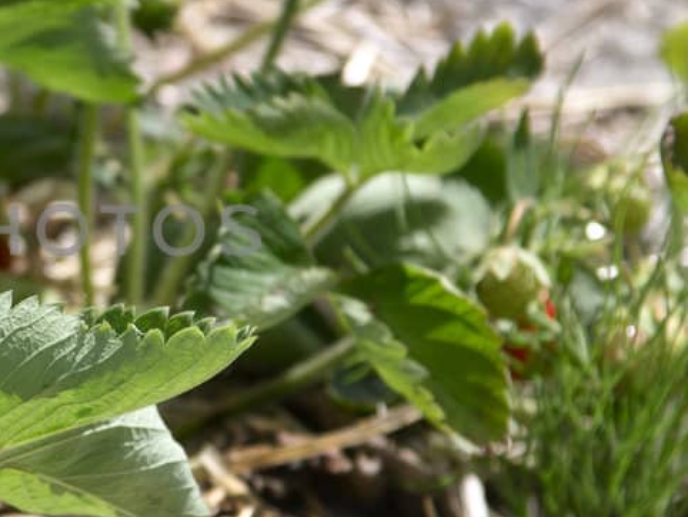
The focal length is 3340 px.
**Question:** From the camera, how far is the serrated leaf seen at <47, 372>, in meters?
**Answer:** 0.667

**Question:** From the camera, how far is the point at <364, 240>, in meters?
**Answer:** 0.841

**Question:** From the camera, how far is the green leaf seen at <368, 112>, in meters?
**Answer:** 0.780

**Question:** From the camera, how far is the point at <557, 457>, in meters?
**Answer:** 0.848

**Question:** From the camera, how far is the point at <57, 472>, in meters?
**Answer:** 0.696

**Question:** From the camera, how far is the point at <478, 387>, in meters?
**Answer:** 0.798

